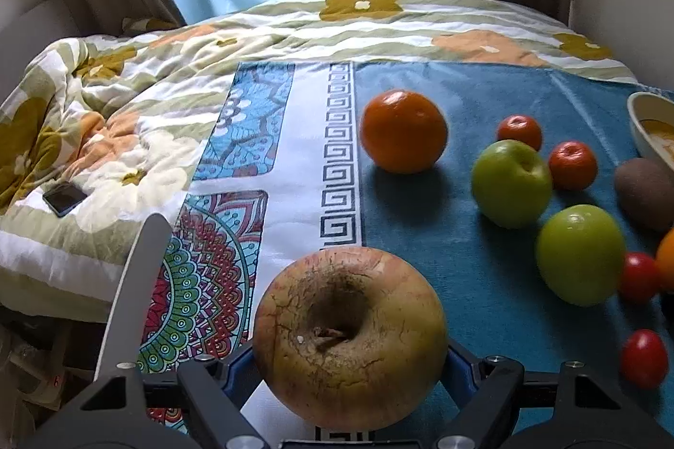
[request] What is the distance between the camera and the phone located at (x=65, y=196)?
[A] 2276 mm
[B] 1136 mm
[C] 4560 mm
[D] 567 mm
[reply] D
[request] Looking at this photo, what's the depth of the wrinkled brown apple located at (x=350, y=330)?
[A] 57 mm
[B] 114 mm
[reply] B
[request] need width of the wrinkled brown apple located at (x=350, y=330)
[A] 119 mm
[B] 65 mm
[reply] B
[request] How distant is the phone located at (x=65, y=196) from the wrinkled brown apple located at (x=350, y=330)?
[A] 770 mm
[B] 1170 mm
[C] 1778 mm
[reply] A
